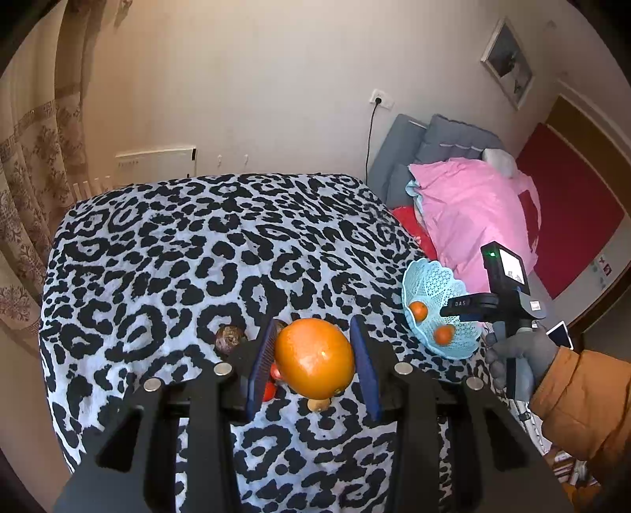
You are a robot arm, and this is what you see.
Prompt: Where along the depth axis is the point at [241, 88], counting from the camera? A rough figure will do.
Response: 34 in

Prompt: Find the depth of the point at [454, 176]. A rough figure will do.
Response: 50 in

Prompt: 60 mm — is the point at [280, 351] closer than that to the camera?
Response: no

